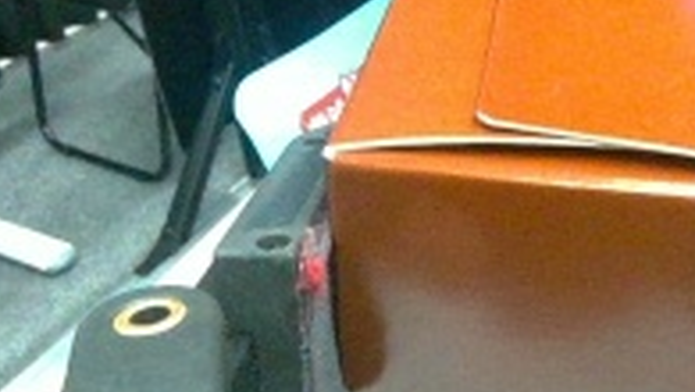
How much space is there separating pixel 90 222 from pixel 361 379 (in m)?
1.741

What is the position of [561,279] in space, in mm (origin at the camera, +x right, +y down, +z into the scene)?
(22, 9, 76)

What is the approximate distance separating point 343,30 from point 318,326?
0.545 ft

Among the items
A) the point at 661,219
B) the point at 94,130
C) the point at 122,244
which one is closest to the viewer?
the point at 661,219

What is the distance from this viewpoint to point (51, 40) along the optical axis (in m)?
2.481

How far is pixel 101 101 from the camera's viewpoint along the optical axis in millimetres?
2189

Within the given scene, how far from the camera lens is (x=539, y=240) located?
0.074 metres

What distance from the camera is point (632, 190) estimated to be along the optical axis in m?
0.070

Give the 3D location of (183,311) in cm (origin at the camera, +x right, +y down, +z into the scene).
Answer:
(-1.4, 1.0, 7.5)

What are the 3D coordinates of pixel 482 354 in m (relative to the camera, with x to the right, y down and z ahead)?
(0.015, 0.017, 0.084)

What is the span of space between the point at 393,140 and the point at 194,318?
0.024 meters

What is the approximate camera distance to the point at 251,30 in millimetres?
1522

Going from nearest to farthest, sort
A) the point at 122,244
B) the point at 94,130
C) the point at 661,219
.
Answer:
1. the point at 661,219
2. the point at 122,244
3. the point at 94,130

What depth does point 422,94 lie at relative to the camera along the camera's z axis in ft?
0.273

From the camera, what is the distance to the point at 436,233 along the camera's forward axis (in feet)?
0.251

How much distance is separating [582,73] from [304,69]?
0.473 feet

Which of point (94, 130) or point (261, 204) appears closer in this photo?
point (261, 204)

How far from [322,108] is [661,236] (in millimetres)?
161

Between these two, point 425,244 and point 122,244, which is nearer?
point 425,244

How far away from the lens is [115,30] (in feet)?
8.428

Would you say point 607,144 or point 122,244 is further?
point 122,244

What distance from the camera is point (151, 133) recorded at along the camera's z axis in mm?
2010
